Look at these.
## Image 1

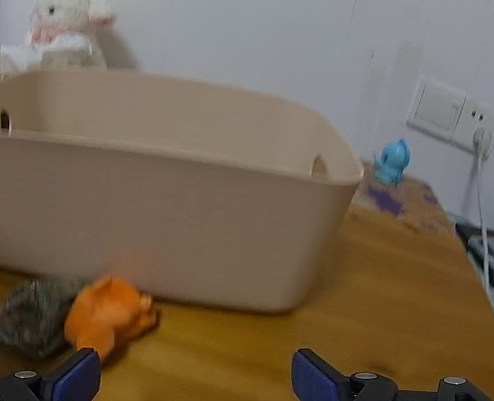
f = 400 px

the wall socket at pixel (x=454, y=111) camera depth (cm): 62.7
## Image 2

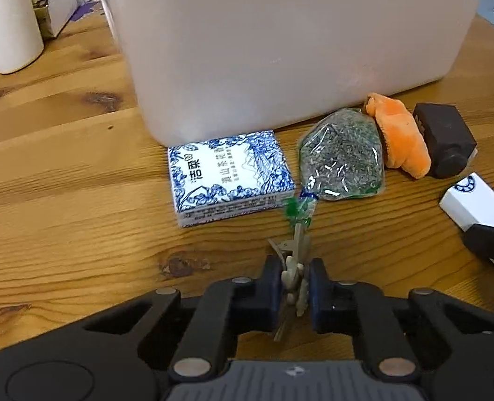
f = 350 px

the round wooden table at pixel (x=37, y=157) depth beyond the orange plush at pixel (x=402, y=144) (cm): 3.9
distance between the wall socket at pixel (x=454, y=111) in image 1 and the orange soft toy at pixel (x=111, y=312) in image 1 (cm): 63.8
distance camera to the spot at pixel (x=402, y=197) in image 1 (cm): 58.6
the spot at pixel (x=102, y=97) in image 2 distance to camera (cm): 26.6
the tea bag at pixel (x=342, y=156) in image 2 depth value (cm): 18.8
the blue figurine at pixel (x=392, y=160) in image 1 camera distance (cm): 60.2
